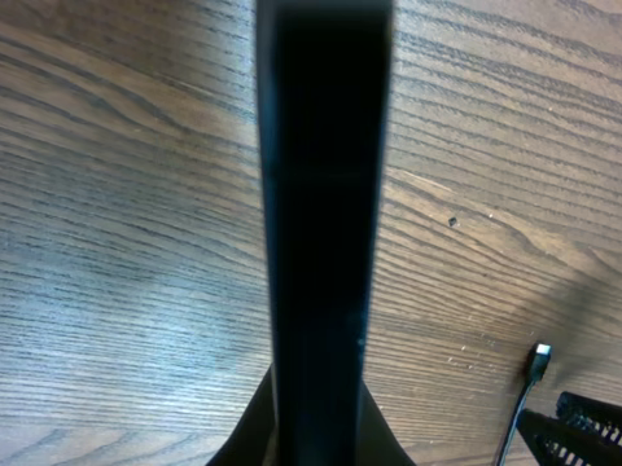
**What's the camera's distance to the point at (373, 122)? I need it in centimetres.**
4.3 cm

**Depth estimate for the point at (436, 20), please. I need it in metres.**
0.168 m

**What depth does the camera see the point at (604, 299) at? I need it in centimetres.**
28.1 cm

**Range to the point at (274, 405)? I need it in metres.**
0.070 m

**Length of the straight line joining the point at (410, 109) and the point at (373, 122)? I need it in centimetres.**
14.8 cm

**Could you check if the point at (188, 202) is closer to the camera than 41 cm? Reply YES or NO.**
YES

